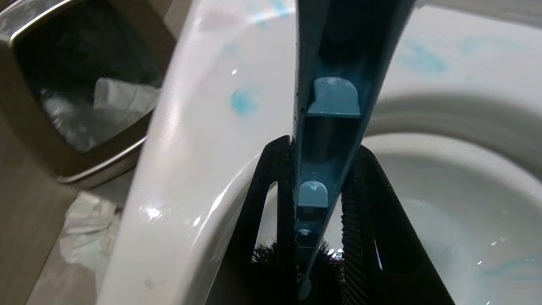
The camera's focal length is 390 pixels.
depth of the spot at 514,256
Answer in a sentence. The estimated depth of the spot at 514,256 from the camera is 0.304 metres.
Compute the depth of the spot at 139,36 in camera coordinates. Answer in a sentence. In camera coordinates, the spot at 139,36 has a depth of 0.418 metres.
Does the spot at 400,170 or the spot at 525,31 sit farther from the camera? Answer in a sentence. Looking at the spot at 400,170 and the spot at 525,31, the one further back is the spot at 400,170.
